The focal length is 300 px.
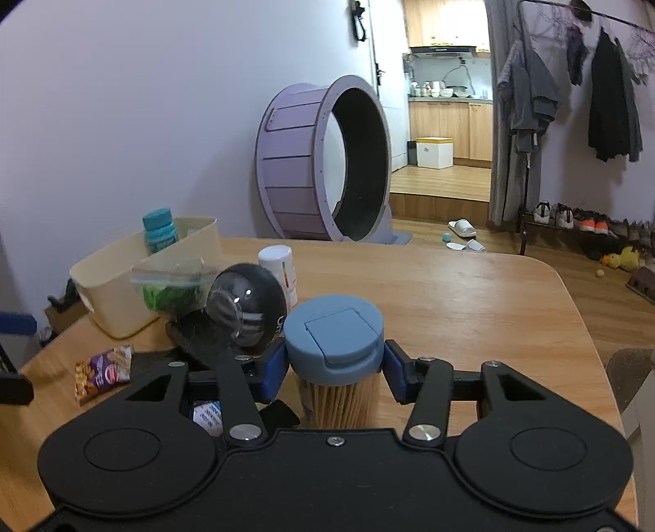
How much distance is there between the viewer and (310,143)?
39.18 inches

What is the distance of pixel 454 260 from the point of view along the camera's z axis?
358 millimetres

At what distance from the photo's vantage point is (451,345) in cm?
23.0

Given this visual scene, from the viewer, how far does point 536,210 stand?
54.32 inches

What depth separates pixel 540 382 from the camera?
0.177 metres

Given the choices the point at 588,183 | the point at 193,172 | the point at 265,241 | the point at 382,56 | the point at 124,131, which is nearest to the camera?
the point at 265,241

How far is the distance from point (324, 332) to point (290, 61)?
1.602 m

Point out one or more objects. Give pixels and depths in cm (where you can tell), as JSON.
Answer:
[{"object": "blue-lidded toothpick jar", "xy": [334, 332], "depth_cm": 12.8}, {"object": "wooden table", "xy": [450, 295], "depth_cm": 29.4}, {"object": "purple cat wheel", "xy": [324, 164]}, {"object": "dark ball", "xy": [250, 307], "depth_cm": 21.9}, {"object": "white tube", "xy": [281, 270]}]

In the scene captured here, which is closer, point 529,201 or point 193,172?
point 193,172

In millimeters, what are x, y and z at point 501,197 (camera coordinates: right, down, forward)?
(986, -437, 1590)

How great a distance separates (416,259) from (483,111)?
10.352ft

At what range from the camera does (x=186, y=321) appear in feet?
0.752

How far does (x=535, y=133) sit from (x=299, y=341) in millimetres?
1627

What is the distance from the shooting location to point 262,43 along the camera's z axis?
1.079 metres

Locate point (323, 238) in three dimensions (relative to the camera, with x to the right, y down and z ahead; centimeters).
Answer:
(-5.0, -13.0, 121.4)

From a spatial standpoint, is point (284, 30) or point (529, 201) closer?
point (284, 30)

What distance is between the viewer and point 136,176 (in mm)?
787

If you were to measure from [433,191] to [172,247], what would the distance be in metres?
2.005
